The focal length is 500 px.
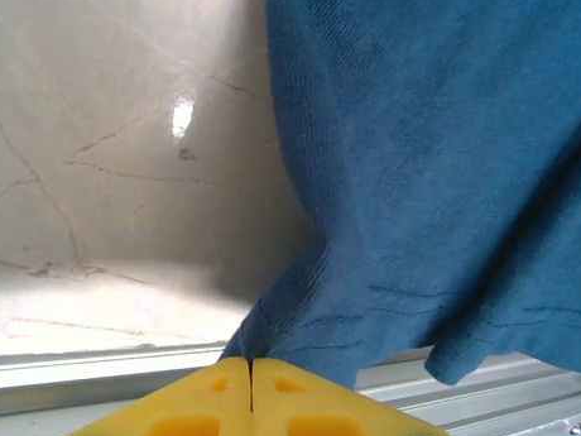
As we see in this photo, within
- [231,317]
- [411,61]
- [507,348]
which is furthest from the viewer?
[507,348]

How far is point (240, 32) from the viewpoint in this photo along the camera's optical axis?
0.084 metres

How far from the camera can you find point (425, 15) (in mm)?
97

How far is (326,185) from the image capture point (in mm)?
100

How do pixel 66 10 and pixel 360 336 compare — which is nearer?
pixel 66 10

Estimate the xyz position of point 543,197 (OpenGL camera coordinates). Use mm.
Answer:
(74, 6, -151)

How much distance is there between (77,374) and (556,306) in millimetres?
159

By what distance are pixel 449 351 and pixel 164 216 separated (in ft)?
0.352

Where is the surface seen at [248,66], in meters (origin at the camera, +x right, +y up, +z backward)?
(-0.008, 0.028, -0.089)

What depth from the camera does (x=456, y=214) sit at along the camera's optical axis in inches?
5.34

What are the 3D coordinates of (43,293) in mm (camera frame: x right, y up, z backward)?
(-50, -15, -97)

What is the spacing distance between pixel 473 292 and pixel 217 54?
11.5 cm

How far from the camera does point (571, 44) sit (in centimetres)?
12.2

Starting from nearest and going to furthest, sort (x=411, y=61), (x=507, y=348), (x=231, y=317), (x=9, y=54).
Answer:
(x=9, y=54) → (x=411, y=61) → (x=231, y=317) → (x=507, y=348)

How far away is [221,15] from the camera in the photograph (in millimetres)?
81

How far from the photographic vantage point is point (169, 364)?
12.9 centimetres

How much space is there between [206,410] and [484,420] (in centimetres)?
23.9

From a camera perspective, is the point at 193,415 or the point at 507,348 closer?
the point at 193,415

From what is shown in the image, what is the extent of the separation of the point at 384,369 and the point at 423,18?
5.16 inches

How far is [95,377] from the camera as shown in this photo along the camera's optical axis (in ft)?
0.387

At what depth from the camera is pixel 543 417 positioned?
0.312 m
